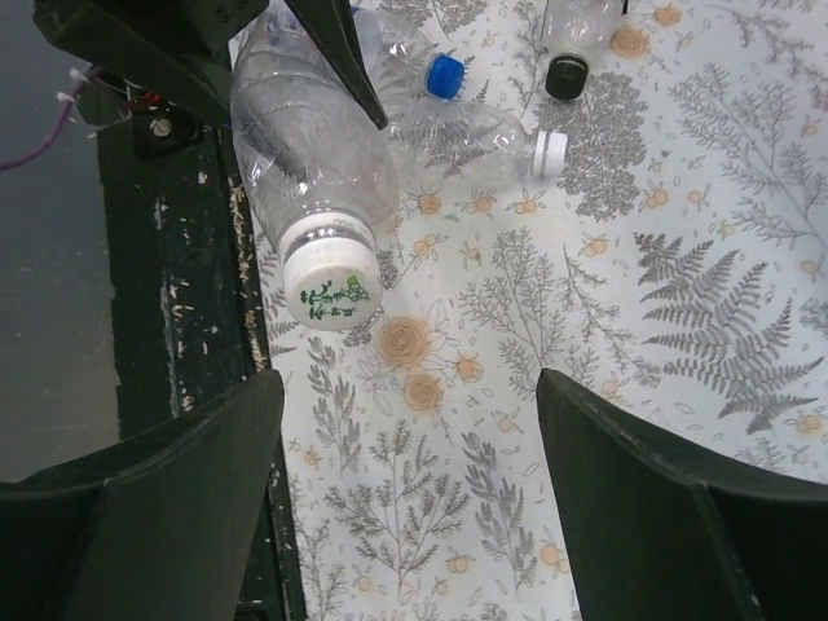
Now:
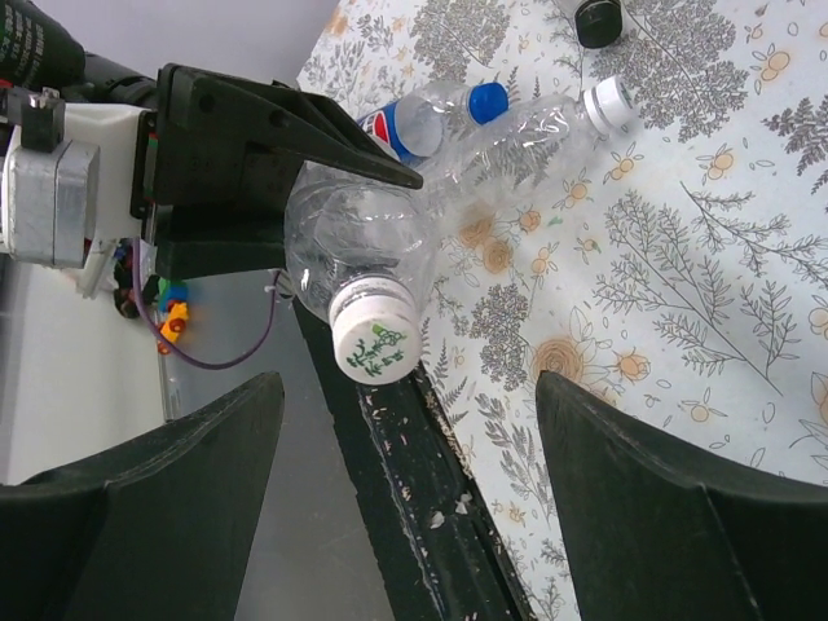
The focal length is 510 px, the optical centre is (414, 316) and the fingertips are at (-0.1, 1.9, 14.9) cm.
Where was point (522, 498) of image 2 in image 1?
[323, 445]
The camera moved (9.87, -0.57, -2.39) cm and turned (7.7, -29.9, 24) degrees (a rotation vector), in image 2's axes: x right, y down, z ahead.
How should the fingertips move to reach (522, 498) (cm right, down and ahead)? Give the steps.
Same point in image 1: (323, 445)
Lens distortion: small
Without the rotation = (323, 445) rotated by (-7.7, 29.9, -24) degrees = (679, 503)
Shift in x = 679 − 522 = 157 px
Pixels from centre = 679 − 414 = 265 px
Depth = (focal length × move right − pixels from centre × move ahead) / shift = (510 × 9.87 − 265 × (-2.39)) / 157 = (5033.7 − (-633.35)) / 157 = 5667.05 / 157 = 36.1 cm
Right of the camera = (x − centre x) × depth / focal length = (522 − 414) × 36.1 / 510 = 7.6 cm
Down from the camera = (y − centre y) × depth / focal length = (498 − 316) × 36.1 / 510 = 12.9 cm
Offset = (right, down, depth) − fingertips = (7.6, 12.9, 36.1) − (-0.1, 1.9, 14.9) = (7.7, 11.0, 21.2) cm
If I closed now, would that point be between the fingertips? no
